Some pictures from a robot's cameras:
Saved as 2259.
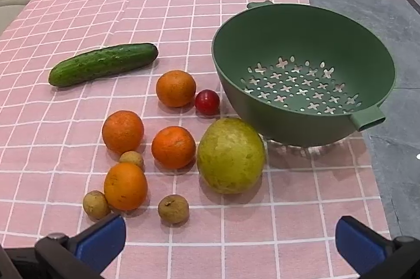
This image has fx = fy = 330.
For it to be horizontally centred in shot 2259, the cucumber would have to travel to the right.
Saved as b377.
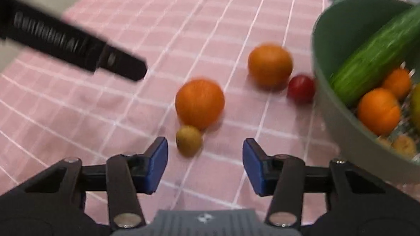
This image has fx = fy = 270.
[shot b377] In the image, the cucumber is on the right.
